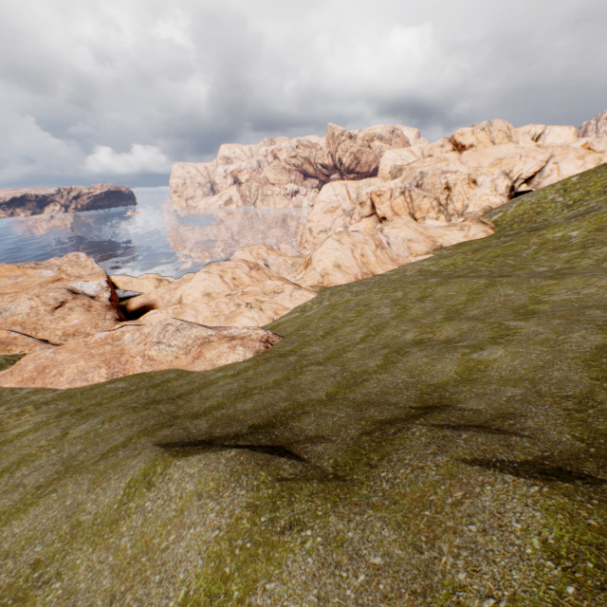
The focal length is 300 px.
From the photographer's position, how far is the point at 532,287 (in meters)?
17.0

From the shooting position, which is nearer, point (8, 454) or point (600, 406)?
point (600, 406)

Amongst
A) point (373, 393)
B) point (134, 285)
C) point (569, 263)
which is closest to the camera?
point (373, 393)

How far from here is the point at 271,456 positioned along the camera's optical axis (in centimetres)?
591

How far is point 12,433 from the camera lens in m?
12.5

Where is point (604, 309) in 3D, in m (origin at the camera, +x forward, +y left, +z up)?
(12.12, -12.03, -0.25)

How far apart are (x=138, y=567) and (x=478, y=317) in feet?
50.5

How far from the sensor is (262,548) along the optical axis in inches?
163

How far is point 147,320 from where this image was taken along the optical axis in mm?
26453

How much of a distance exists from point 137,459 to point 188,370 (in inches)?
417

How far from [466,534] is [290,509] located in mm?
2402

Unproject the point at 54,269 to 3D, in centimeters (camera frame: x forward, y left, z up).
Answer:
(6100, 5004, 677)

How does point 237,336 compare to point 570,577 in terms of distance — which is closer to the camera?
point 570,577

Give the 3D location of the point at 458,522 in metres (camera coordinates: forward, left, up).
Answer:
(3.84, -1.96, -2.77)

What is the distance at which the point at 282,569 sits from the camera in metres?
3.86

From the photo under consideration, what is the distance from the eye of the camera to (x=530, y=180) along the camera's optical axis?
64188 mm

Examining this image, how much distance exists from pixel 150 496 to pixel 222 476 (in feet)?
5.12

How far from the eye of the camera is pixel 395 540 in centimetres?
389

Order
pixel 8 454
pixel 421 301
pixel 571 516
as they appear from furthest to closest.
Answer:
1. pixel 421 301
2. pixel 8 454
3. pixel 571 516

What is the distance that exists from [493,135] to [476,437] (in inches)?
3877

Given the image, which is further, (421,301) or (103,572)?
(421,301)

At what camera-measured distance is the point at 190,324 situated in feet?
66.0

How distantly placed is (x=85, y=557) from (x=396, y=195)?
251ft
